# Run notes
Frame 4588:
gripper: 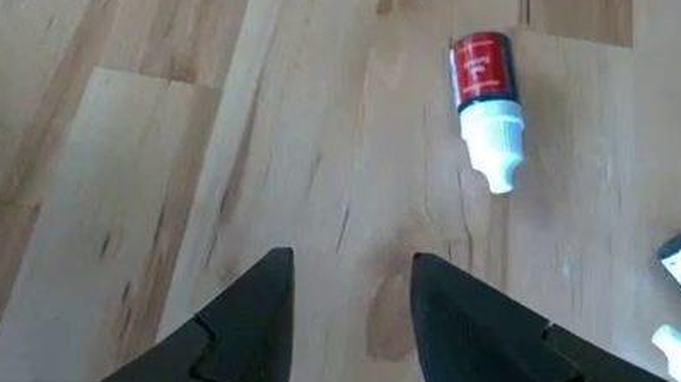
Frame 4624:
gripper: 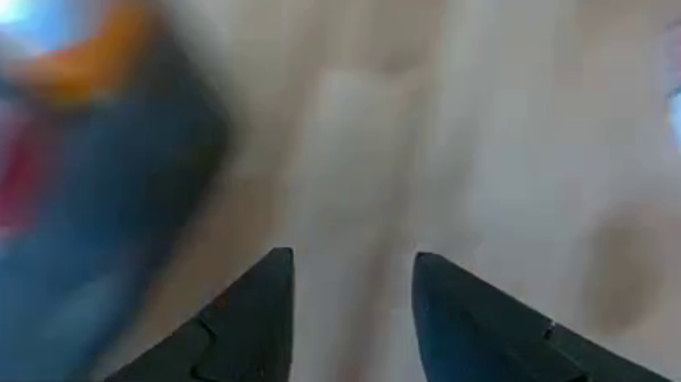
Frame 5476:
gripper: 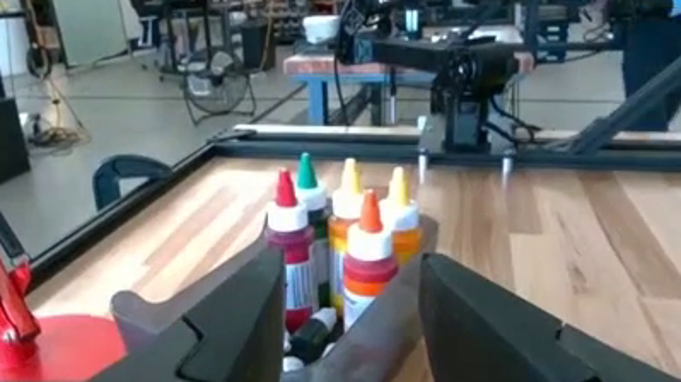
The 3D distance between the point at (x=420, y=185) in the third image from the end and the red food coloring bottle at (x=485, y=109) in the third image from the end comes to 2.9 cm.
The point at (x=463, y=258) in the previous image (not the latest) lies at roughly 18.0 cm from the camera.
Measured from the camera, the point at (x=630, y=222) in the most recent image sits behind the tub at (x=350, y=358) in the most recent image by 24.5 cm.
